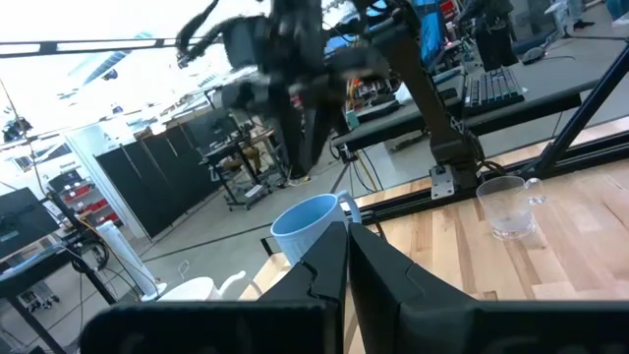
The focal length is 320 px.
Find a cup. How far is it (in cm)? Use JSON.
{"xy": [505, 193], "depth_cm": 56.4}
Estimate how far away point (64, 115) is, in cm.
406.4
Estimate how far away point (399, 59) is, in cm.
54.0
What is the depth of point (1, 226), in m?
2.331
